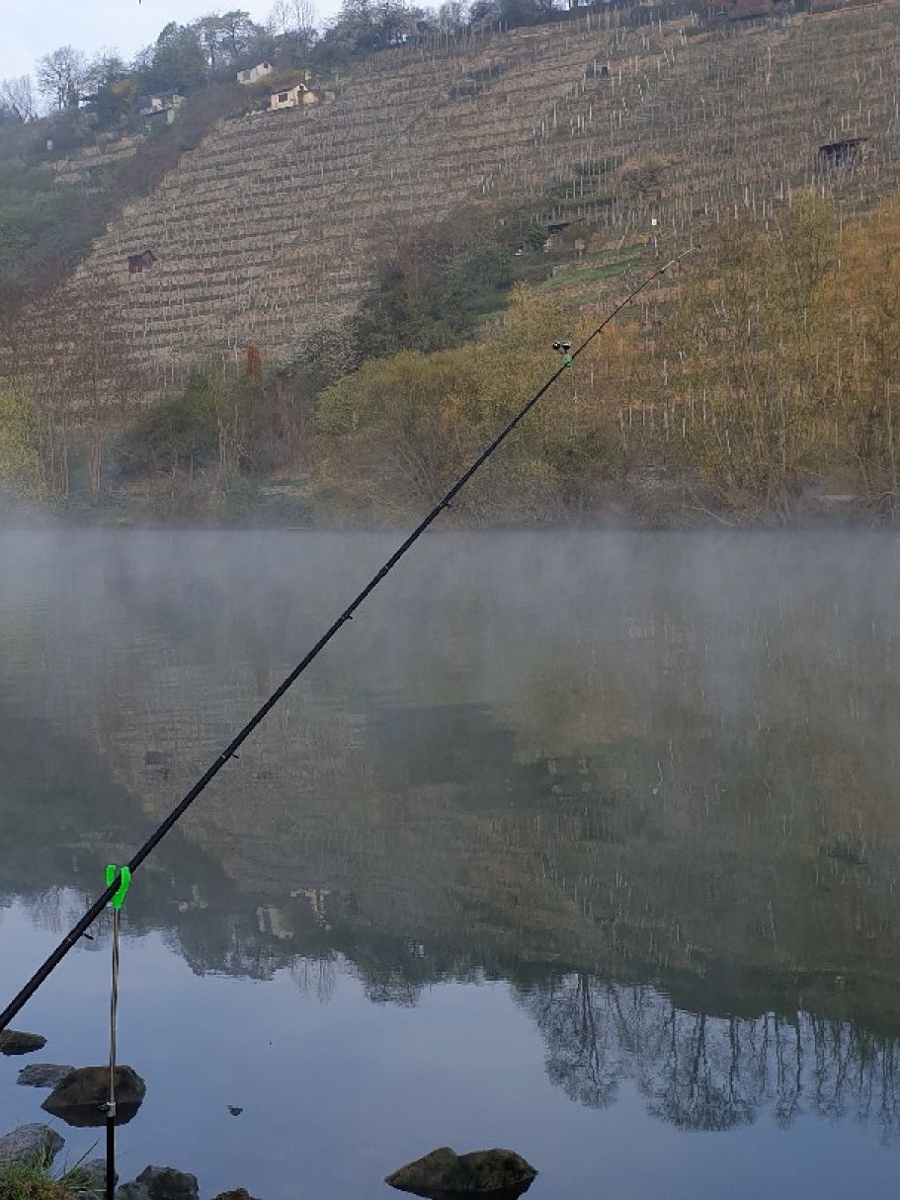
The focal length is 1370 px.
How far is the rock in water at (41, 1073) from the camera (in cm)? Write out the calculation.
Edge pixels: (18, 1071), (73, 1071)
True size ~ 26.7 cm
Size in the image = 73 - 18 = 55 px
Depth = focal length * true size / size in the image = 1370 * 26.7 / 55 = 665.1 cm
